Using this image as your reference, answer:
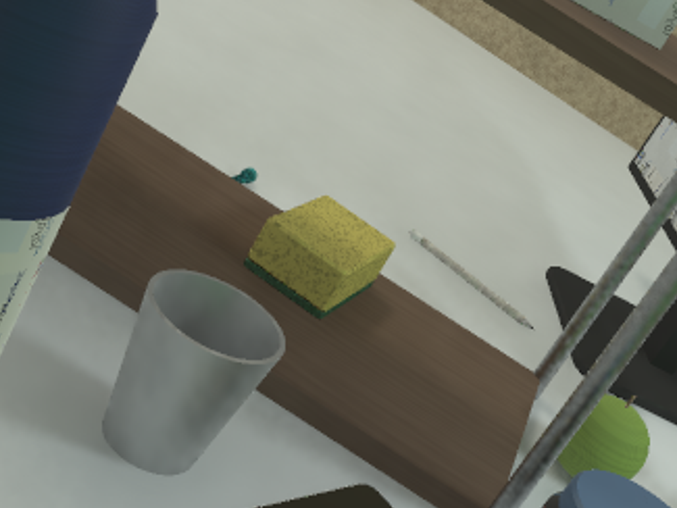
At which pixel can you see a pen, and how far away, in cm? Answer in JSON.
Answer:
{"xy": [469, 277], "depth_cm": 103.2}

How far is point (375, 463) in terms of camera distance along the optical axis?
695mm

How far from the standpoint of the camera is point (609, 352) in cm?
63.2

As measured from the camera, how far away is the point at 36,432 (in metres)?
0.57

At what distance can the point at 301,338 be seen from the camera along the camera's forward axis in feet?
2.47

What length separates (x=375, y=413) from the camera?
0.72m

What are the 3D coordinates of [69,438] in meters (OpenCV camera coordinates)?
(-0.132, 0.091, 0.579)

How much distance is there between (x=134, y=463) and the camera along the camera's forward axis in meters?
0.58

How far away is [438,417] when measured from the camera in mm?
755

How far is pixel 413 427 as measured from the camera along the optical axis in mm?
726
